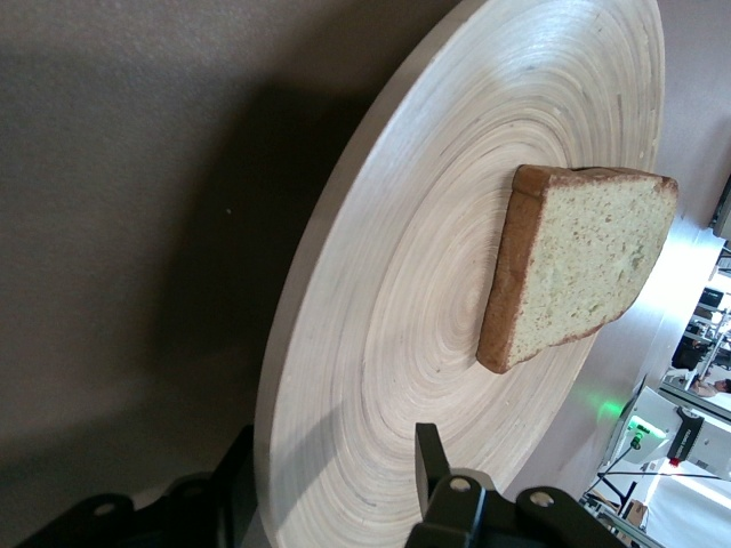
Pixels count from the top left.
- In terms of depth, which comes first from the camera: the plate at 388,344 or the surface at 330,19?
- the surface at 330,19
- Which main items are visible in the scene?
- Bread slice, round wooden plate, black gripper, table, background equipment
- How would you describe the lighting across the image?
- The lighting is uneven, with a dark shadow on the left and bright, overexposed areas on the right.
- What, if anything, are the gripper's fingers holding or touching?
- The gripper appears to be positioned at the edge of the round wooden plate, with one finger on either side of its rim.
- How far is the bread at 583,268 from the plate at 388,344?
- roughly 13.7 centimeters
